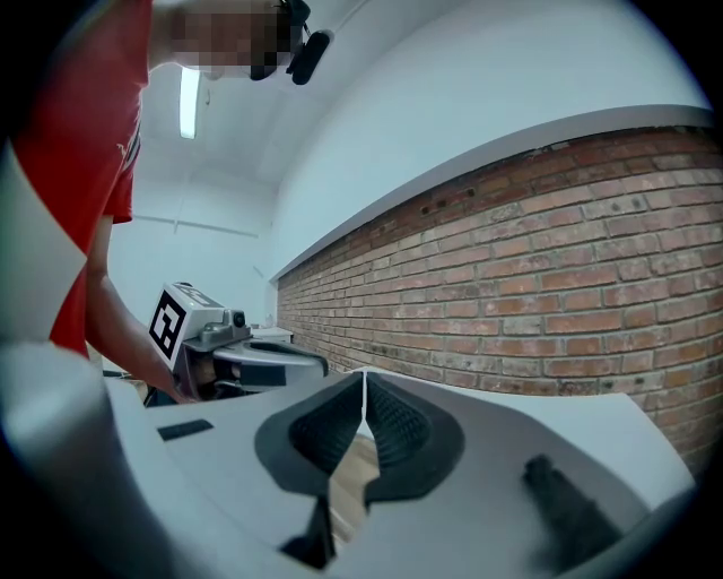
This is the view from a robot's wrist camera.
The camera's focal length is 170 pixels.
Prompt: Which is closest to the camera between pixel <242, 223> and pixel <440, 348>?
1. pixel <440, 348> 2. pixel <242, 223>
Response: 1. pixel <440, 348>

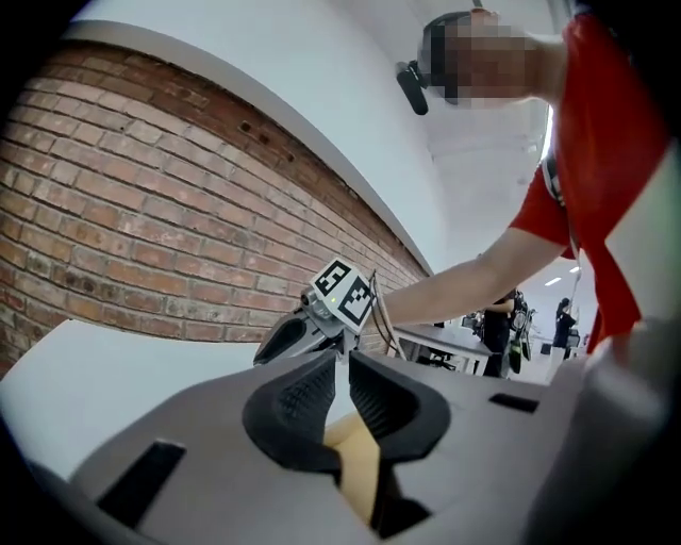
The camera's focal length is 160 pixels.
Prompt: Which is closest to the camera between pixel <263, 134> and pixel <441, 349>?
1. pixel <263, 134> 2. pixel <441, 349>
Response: 1. pixel <263, 134>

